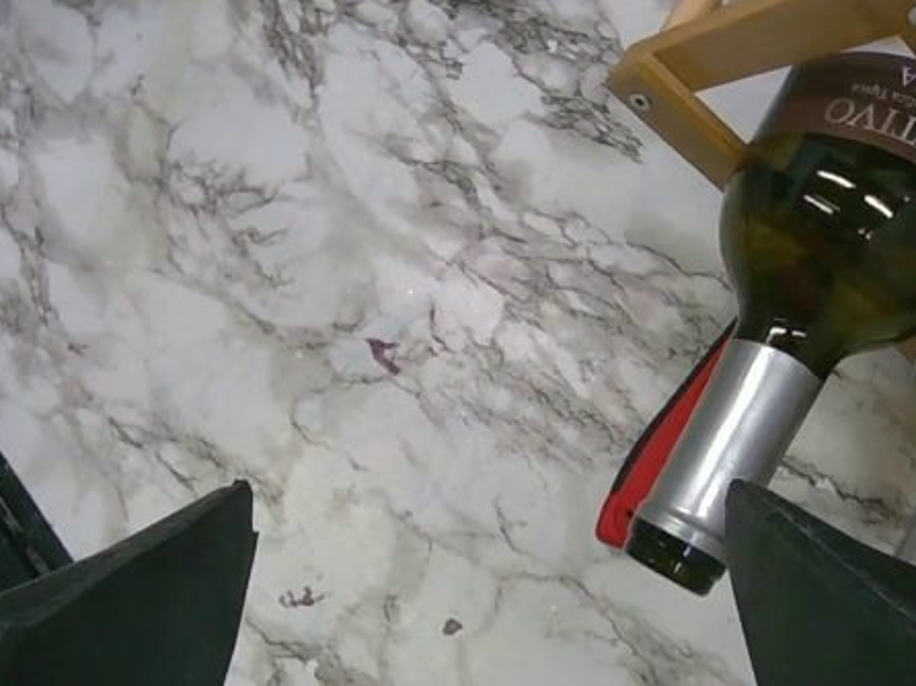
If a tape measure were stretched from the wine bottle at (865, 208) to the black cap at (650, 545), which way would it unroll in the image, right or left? left
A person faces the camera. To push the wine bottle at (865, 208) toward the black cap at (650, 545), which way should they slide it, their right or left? right
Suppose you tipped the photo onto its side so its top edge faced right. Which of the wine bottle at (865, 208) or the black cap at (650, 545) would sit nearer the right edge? the wine bottle
